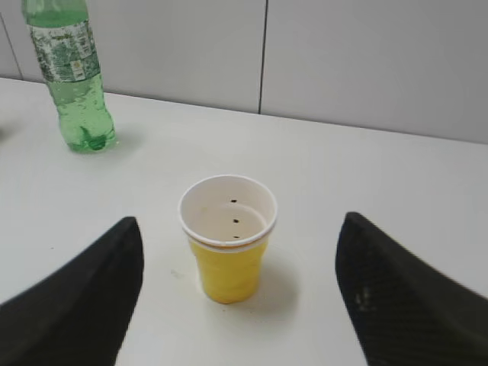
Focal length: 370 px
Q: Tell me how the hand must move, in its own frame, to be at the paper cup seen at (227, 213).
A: 0.9 centimetres to the left, then 8.2 centimetres down, then 15.8 centimetres forward
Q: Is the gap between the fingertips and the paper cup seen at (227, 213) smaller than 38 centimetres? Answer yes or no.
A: Yes
